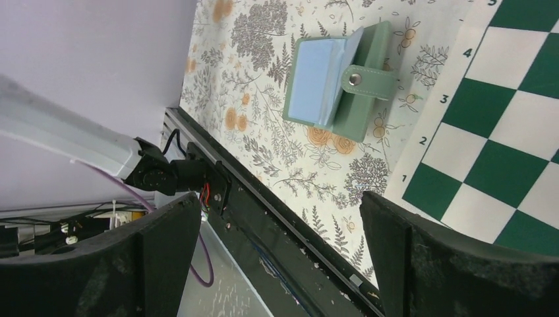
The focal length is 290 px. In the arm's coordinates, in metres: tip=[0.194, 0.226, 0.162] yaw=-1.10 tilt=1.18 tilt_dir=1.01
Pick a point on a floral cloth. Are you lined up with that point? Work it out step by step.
Floral cloth: pixel (317, 168)
Going straight down, the gripper lands at: (421, 186)
Offset right in the picture ≈ -0.125 m
Offset up in the picture ≈ 0.017 m
Picture right, in the arm's axes = (cos(yaw), sin(yaw)) = (cos(-1.10), sin(-1.10)) = (0.454, -0.891)
Picture up, in the arm's axes = (-sin(yaw), cos(yaw)) = (0.891, 0.454)
Move = offset right × picture right + offset up × picture up = -0.125 × (0.454, -0.891) + 0.017 × (0.891, 0.454) = (-0.042, 0.119) m
Goal = tip + move = (0.194, 0.226) + (-0.042, 0.119) = (0.152, 0.345) m
Length of the move = √((-0.042)² + 0.119²) = 0.126 m
Lined up (within 0.02 m)? 0.126 ≥ 0.02, so no
